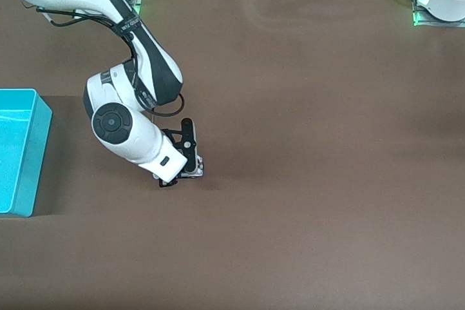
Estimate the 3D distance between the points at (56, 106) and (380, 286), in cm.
98.2
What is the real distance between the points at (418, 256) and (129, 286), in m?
0.703
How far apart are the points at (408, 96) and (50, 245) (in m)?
1.011
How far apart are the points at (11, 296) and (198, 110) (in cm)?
64.0
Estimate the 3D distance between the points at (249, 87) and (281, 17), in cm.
24.4
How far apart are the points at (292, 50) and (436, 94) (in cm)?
42.1
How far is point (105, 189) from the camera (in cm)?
108.6
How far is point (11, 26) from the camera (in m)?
1.250
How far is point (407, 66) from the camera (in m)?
1.196
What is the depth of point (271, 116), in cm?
114.9
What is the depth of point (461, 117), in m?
1.149
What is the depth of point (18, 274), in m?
1.016
